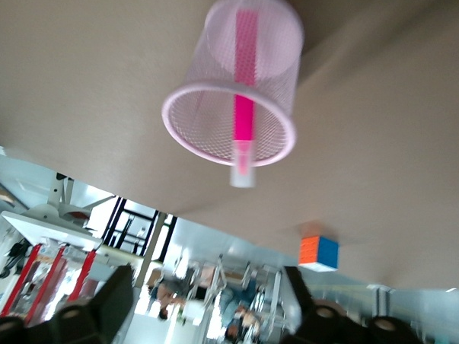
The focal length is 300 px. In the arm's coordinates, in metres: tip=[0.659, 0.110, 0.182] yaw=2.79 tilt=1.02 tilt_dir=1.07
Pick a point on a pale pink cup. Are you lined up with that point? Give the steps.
Pale pink cup: pixel (210, 77)
Going straight down, the gripper lands at: (266, 44)
Offset right in the picture ≈ -0.025 m
Offset up in the picture ≈ 0.038 m (measured parallel to the ground, though from here the point appears below the landing spot)
Picture right, in the arm's axes = (cos(yaw), sin(yaw)) = (cos(2.79), sin(2.79)) = (-0.939, 0.344)
Picture up, in the arm's axes = (-sin(yaw), cos(yaw)) = (-0.344, -0.939)
Move = offset right · picture right + offset up · picture up = -0.025 · (-0.939, 0.344) + 0.038 · (-0.344, -0.939) = (0.010, -0.044) m
Target = tip + move = (0.659, 0.110) + (0.010, -0.044) = (0.669, 0.066) m
Distance to move = √(0.010² + (-0.044)²) = 0.045 m
Lined up (within 0.02 m)? 0.045 ≥ 0.02, so no
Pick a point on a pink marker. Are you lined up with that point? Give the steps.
Pink marker: pixel (243, 116)
Going straight down, the gripper lands at: (266, 44)
Offset right in the picture ≈ -0.005 m
Offset up in the picture ≈ -0.012 m
Picture right, in the arm's axes = (cos(yaw), sin(yaw)) = (cos(2.79), sin(2.79)) = (-0.939, 0.344)
Picture up, in the arm's axes = (-sin(yaw), cos(yaw)) = (-0.344, -0.939)
Move = offset right · picture right + offset up · picture up = -0.005 · (-0.939, 0.344) + (-0.012) · (-0.344, -0.939) = (0.009, 0.010) m
Target = tip + move = (0.659, 0.110) + (0.009, 0.010) = (0.668, 0.120) m
Distance to move = √(0.009² + 0.010²) = 0.013 m
Lined up (within 0.02 m)? 0.013 < 0.02, so yes
